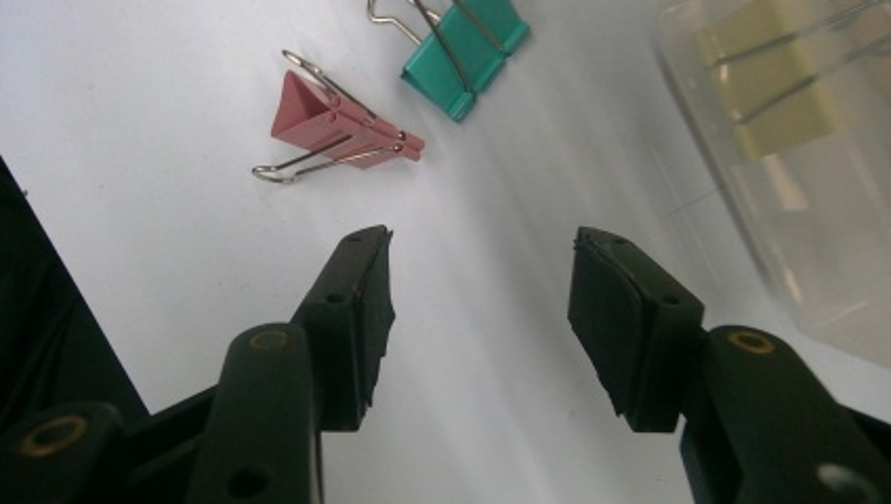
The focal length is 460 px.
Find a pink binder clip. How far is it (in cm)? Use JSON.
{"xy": [326, 122], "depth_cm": 12.6}
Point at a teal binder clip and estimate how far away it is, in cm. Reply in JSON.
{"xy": [457, 61], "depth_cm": 15.1}
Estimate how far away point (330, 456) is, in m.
0.18
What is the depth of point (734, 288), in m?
0.17
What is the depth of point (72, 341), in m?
0.25
